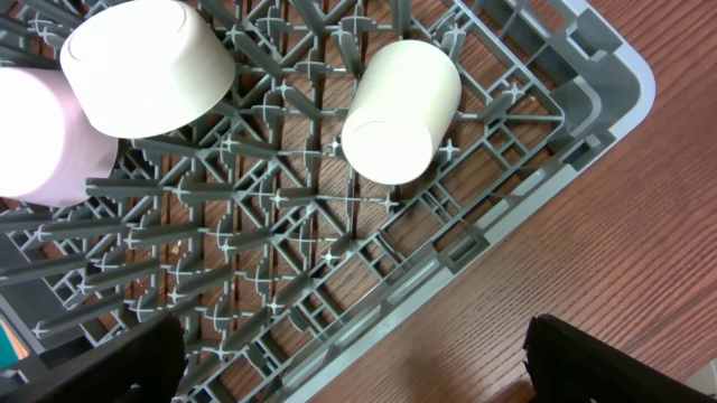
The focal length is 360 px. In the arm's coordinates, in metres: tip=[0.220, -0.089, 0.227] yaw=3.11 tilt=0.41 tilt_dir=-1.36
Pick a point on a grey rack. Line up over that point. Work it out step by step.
Grey rack: pixel (132, 268)
Going straight down, the gripper lands at: (382, 231)
Gap right in the image ≈ -0.216 m
Gap up in the image ≈ -0.033 m
Image right, in the arm's axes = (cos(yaw), sin(yaw)) = (cos(3.11), sin(3.11)) = (-1.000, 0.032)
Image up, in the arm's axes = (-sin(yaw), cos(yaw)) = (-0.032, -1.000)
Move = gap right × image right + gap up × image up = -0.216 × (-1.000, 0.032) + (-0.033) × (-0.032, -1.000) = (0.217, 0.026) m
New position = tip + move = (0.220, -0.089) + (0.217, 0.026) = (0.437, -0.063) m
Distance to move = √(0.217² + 0.026²) = 0.219 m
Lined up before moving (within 0.02 m)? 0.219 ≥ 0.02, so no
